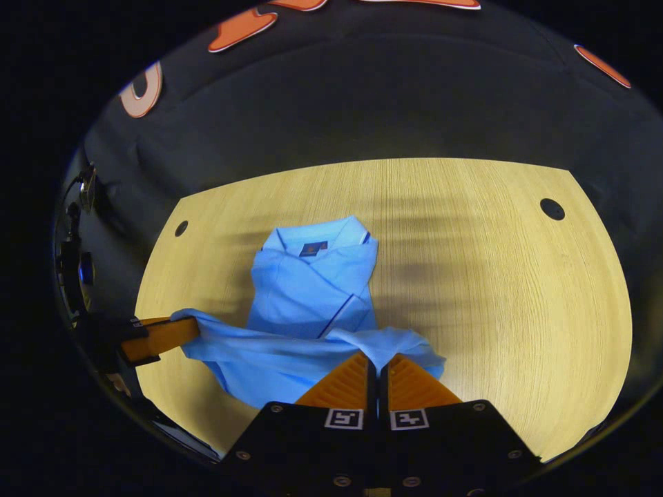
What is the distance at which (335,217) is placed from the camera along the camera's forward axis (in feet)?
1.239

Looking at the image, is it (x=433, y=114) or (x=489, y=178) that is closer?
(x=433, y=114)

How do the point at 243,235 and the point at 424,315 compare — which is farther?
the point at 243,235

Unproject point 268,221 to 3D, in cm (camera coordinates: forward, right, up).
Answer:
(42.4, -12.5, 6.0)

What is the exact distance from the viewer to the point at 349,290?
28.5cm

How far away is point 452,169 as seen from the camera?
1.198ft

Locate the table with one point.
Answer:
(500,290)

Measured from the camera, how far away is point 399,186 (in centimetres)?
37.7

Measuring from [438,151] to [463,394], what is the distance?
1.511 feet

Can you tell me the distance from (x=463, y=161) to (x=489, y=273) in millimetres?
289

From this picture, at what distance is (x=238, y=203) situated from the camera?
0.498m

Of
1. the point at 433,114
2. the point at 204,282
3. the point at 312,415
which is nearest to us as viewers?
the point at 312,415

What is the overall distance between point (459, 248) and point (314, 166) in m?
0.353

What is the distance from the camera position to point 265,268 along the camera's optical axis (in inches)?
13.54

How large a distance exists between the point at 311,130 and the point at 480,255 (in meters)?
0.364

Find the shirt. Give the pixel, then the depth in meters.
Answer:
(313,283), 0.307 meters

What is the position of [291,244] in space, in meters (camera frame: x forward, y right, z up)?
(0.367, -0.068, 0.009)

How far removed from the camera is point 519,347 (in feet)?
0.553

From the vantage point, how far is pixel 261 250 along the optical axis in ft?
1.222
